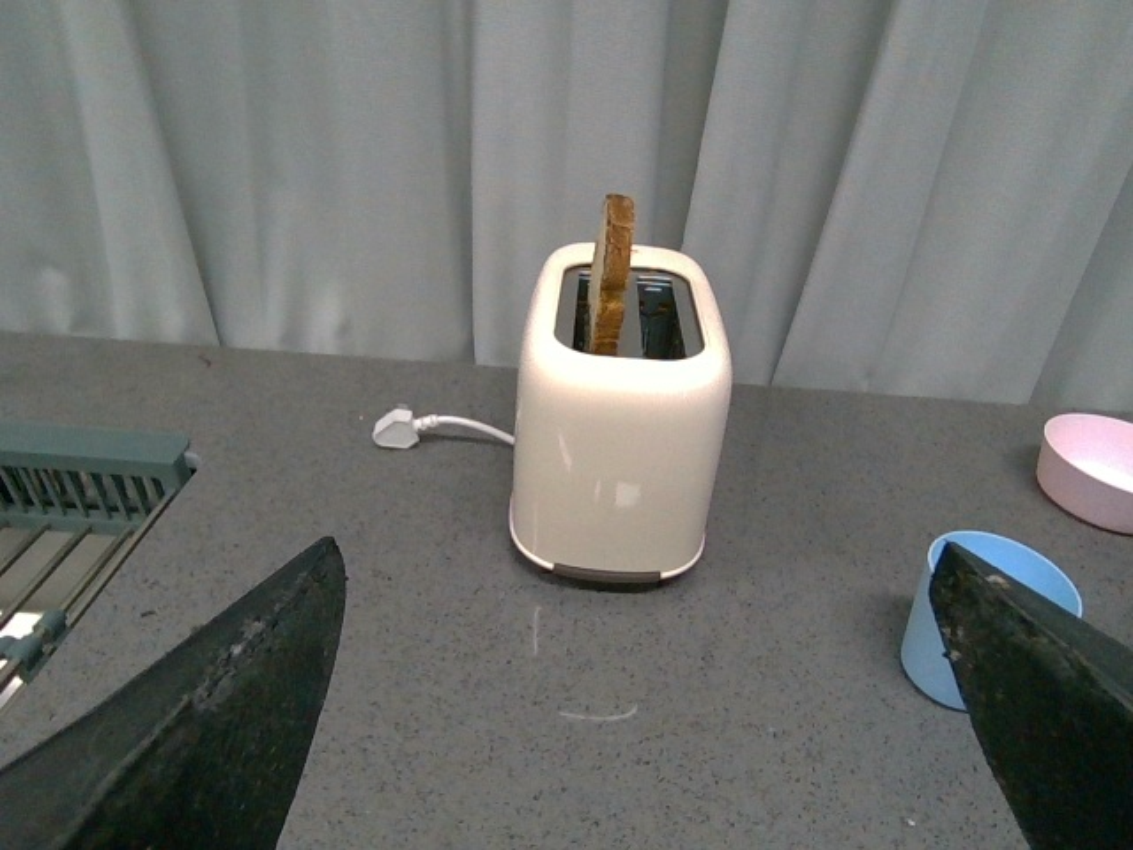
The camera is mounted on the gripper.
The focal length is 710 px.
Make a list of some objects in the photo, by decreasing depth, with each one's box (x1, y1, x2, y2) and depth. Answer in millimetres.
1. pink bowl: [1037, 414, 1133, 535], 621 mm
2. green dish rack: [0, 421, 193, 707], 597 mm
3. bread slice: [588, 195, 636, 356], 387 mm

